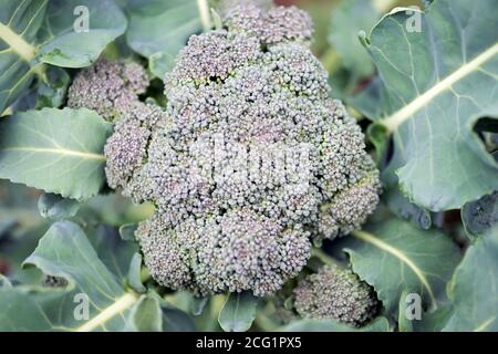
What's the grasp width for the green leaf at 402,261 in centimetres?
roughly 7.3cm
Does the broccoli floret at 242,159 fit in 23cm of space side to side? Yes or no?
yes
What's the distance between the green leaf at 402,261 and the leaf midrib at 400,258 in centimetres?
roughly 0.3cm
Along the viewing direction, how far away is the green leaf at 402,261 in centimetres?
roughly 58.5cm
